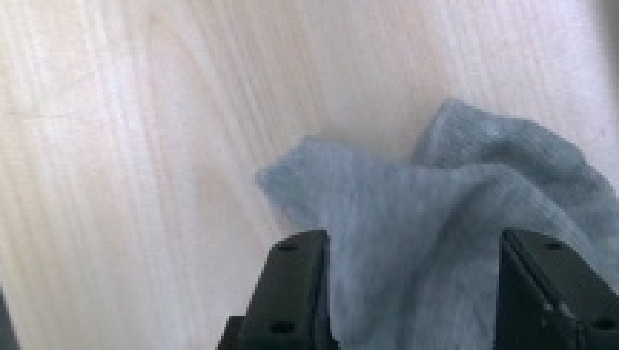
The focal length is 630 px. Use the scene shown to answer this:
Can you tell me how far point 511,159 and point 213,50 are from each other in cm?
8.5

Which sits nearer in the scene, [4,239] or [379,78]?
[379,78]

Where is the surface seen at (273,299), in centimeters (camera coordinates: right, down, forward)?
(-0.5, 1.7, 8.2)

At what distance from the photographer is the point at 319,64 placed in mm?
161

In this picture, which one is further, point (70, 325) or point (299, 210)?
point (70, 325)

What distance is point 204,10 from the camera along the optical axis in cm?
16.9

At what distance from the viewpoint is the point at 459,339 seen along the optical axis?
0.131m

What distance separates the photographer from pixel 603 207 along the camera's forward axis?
116 mm

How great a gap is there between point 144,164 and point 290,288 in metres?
0.100

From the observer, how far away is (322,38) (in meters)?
0.161

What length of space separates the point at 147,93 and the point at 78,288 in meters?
0.058

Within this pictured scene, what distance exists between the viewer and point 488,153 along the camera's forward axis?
12.3cm

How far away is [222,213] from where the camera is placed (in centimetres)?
16.8

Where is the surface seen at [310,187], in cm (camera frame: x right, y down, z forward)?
(0.1, 0.3, 14.2)

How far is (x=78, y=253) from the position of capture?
0.179 metres

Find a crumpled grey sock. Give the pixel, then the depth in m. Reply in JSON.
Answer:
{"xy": [442, 288], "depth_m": 0.128}

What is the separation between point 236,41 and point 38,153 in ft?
0.214

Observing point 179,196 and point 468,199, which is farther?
point 179,196
